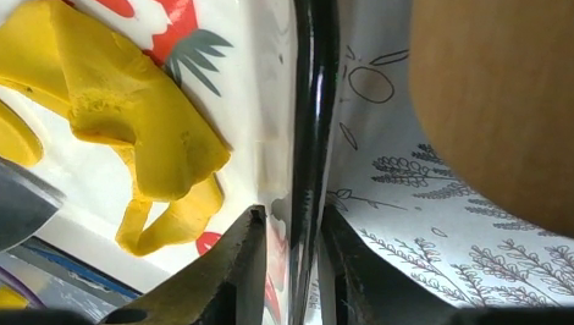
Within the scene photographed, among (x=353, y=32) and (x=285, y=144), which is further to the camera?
(x=285, y=144)

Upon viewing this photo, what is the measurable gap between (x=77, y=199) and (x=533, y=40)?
23.2 cm

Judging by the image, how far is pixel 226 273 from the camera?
3.67 inches

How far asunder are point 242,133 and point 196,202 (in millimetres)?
42

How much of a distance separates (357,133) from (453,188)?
0.080 ft

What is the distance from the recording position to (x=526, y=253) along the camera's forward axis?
12.1 cm

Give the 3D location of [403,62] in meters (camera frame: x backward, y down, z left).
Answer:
(-0.093, -0.018, -0.021)

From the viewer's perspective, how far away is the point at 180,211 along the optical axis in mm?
171

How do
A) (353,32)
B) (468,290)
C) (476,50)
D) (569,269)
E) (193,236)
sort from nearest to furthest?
(476,50) → (353,32) → (569,269) → (468,290) → (193,236)

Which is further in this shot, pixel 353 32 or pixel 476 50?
pixel 353 32

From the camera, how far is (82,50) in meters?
0.119

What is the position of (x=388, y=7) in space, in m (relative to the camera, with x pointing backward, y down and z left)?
(-0.086, -0.025, -0.017)

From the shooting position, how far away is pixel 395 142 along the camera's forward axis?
0.112 metres

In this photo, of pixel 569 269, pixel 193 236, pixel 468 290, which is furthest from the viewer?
pixel 193 236

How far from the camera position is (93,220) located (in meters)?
0.250

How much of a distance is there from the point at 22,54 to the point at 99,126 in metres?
0.031

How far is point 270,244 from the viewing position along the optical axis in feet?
0.560

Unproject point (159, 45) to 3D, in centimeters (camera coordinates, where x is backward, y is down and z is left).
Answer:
(-12.0, -2.7, 2.9)

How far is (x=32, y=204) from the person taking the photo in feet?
0.845

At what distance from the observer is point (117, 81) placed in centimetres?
12.3

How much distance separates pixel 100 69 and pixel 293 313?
4.46 inches

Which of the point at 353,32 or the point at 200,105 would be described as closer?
the point at 353,32

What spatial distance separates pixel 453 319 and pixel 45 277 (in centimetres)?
50.1
